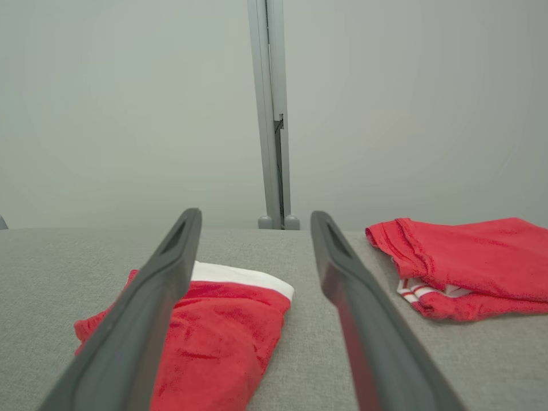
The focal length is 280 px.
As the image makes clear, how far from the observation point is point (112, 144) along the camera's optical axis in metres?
0.721

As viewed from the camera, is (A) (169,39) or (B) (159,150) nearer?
(A) (169,39)

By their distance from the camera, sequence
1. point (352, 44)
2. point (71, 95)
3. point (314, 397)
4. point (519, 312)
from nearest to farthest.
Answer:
1. point (314, 397)
2. point (519, 312)
3. point (352, 44)
4. point (71, 95)

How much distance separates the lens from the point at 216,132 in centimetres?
66.6

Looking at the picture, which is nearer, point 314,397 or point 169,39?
point 314,397

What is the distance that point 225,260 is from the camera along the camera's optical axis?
1.199ft

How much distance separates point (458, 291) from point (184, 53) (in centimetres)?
64.9

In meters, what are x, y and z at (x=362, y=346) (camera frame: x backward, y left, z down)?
(-0.065, -0.020, 0.032)

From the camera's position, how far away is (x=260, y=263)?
1.161 ft

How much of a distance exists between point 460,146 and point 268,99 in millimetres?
423

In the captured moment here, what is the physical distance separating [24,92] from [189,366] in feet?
2.954

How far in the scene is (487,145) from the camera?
59.5 centimetres

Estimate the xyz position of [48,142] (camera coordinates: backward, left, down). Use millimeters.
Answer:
(-750, 645, -181)

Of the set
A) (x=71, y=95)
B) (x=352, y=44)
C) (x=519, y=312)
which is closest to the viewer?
(x=519, y=312)

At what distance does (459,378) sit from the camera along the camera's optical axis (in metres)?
0.213

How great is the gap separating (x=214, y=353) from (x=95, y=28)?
748mm

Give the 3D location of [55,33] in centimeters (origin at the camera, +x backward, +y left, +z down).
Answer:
(-61.6, 52.3, -41.2)

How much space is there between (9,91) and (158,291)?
99.3 cm

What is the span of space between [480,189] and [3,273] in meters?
0.895

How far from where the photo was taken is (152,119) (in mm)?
675

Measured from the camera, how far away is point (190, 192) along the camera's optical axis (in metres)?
0.748

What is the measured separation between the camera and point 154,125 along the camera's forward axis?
681 millimetres

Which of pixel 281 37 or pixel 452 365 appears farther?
pixel 281 37
